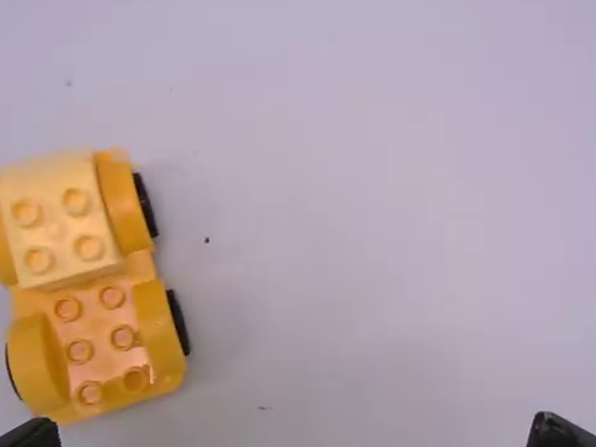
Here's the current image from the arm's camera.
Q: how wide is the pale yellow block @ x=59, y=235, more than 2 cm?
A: yes
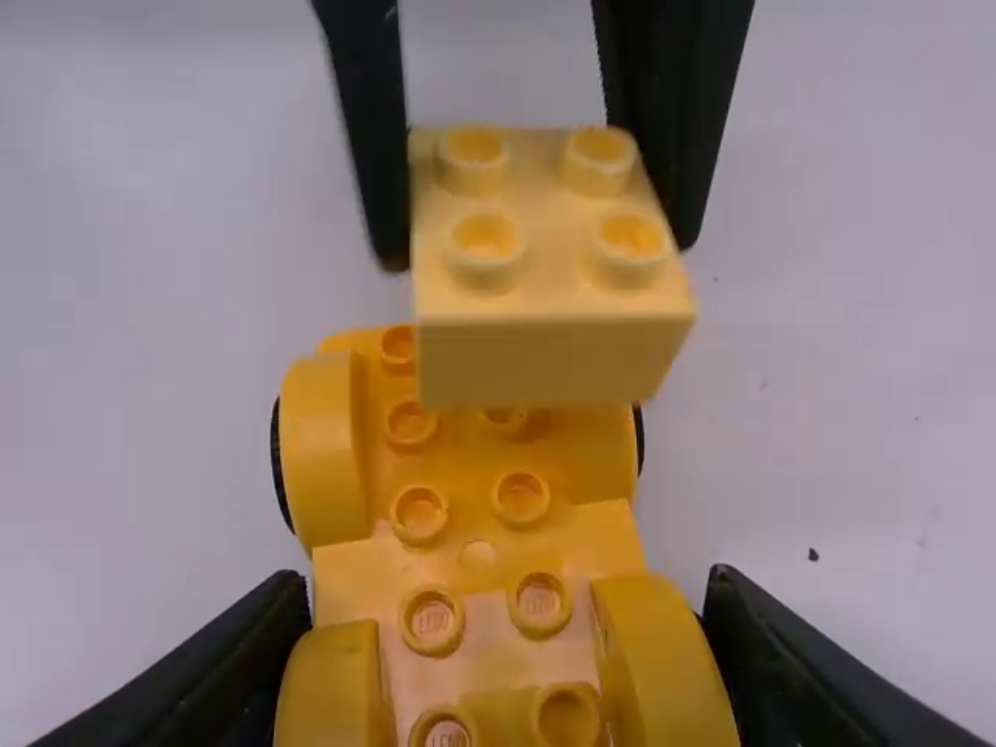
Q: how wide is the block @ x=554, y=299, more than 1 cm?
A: yes
